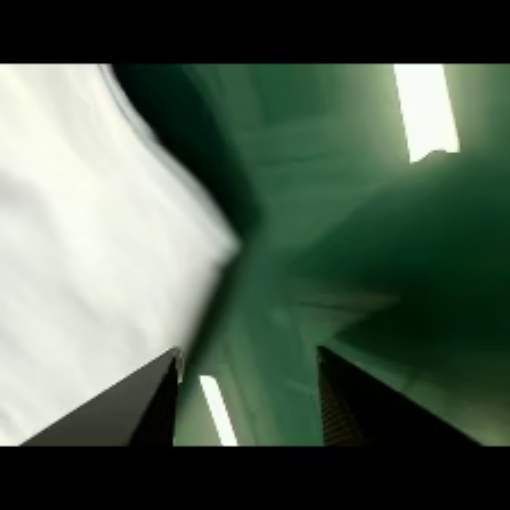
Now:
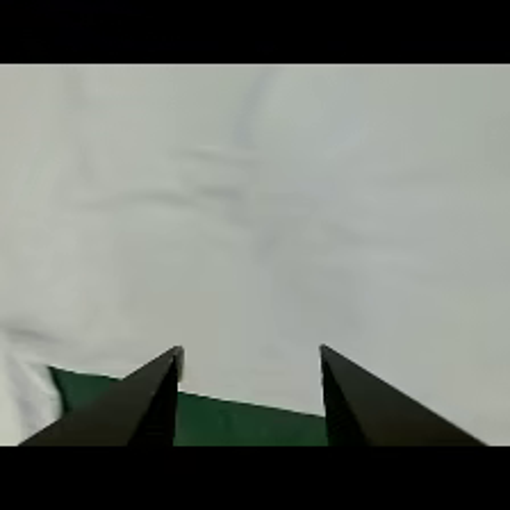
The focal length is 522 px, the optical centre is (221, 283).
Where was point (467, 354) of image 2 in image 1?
out of view
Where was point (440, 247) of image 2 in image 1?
out of view
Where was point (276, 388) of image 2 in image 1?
out of view
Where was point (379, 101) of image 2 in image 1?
out of view
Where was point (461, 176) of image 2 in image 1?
out of view
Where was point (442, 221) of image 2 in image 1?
out of view
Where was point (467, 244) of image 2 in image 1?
out of view
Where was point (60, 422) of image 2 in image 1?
on the gripper
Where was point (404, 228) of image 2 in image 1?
out of view
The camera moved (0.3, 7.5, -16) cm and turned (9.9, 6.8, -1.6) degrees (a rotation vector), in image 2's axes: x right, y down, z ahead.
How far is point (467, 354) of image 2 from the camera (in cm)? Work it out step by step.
Match in image 1: out of view, so can't triangulate
Depth ≈ 28.9 cm
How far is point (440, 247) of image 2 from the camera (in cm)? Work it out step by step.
Match in image 1: out of view, so can't triangulate
Depth ≈ 28.0 cm
